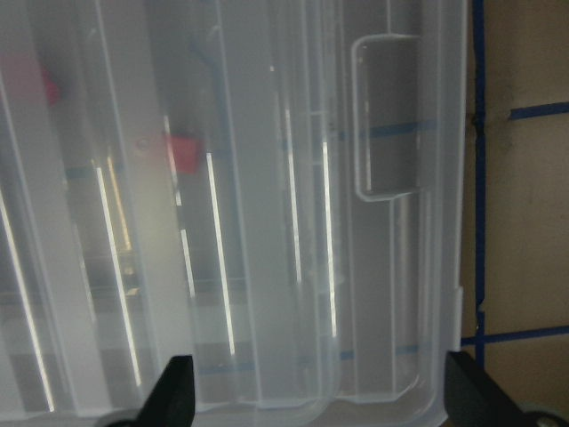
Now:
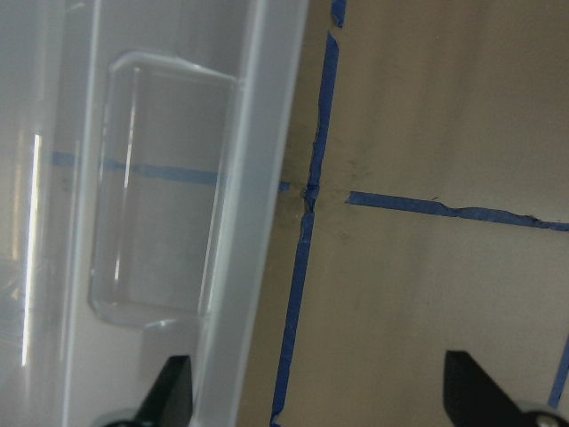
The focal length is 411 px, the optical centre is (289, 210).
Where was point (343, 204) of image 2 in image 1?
[507, 121]
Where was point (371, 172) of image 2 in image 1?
[525, 89]
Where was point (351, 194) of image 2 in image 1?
[512, 111]
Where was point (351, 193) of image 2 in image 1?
[512, 111]
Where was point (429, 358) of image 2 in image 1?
out of view
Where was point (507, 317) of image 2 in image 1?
out of view
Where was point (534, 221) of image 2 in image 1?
out of view
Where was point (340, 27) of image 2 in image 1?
out of view
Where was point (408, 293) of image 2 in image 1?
out of view
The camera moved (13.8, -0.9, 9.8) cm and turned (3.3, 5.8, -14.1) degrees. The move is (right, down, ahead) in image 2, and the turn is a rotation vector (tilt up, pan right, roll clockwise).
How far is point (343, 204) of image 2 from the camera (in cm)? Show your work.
Match in image 1: (507, 121)
Lens distortion: small
Without the rotation = (507, 121) rotated by (-3.3, -5.8, 14.1) degrees = (467, 197)
Disparity in x = 467 - 343 = 124 px
Pixels from centre = 467 - 289 = 178 px
Depth = (focal length × move right - pixels from centre × move ahead) / disparity = (411 × 13.8 - 178 × 9.8) / 124 = (5671.8 - 1744.4) / 124 = 3927.4 / 124 = 31.7 cm
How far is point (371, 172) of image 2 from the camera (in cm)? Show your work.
Match in image 1: (525, 89)
Lens distortion: small
Without the rotation = (525, 89) rotated by (-3.3, -5.8, 14.1) degrees = (488, 172)
Disparity in x = 488 - 371 = 117 px
Pixels from centre = 488 - 289 = 199 px
Depth = (focal length × move right - pixels from centre × move ahead) / disparity = (411 × 13.8 - 199 × 9.8) / 117 = (5671.8 - 1950.2) / 117 = 3721.6 / 117 = 31.8 cm
